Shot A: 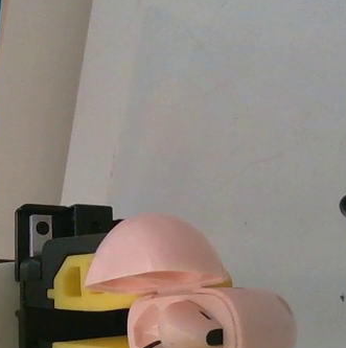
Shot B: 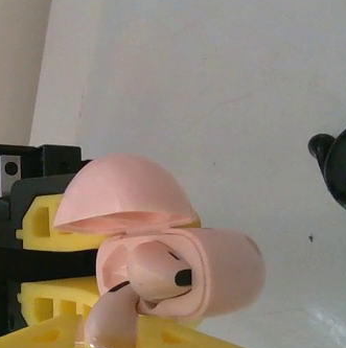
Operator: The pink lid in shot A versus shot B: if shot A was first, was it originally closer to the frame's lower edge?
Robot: yes
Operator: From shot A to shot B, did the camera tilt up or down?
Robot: down
